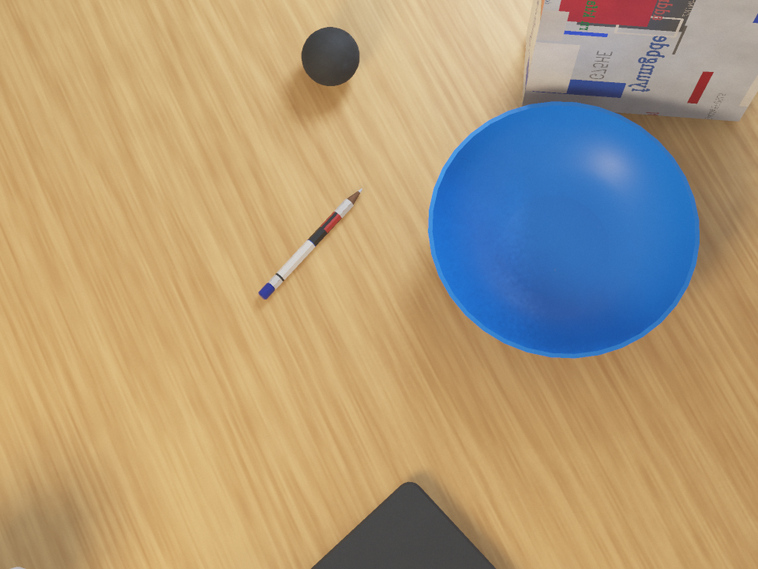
lens-to-bowl at (564, 229) distance (inches) = 36.6
the ball at (330, 56) camera depth (inches) = 36.6
range to the pencil at (308, 246) (inches) = 36.4
estimated depth of the surface at (309, 28) (inches) = 38.6
point-to-point distance the bowl at (564, 229)–the ball at (330, 56) (inches) = 8.2
point-to-point distance the pencil at (308, 246)–the surface at (606, 106) (inches) = 9.5
the surface at (368, 23) observed depth (inches) = 38.6
